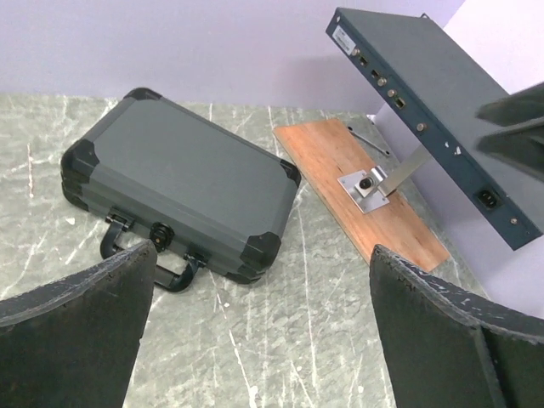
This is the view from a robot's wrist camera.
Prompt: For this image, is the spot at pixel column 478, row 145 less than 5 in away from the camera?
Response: No

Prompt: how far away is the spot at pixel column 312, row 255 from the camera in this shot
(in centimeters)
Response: 67.5 cm

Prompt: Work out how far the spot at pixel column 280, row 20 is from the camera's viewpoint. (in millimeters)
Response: 709 mm

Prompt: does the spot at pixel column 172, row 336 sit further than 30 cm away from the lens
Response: Yes

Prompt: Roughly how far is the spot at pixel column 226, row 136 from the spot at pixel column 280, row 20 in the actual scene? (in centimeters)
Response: 27.2 cm

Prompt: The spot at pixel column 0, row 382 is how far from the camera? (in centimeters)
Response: 6.6 cm

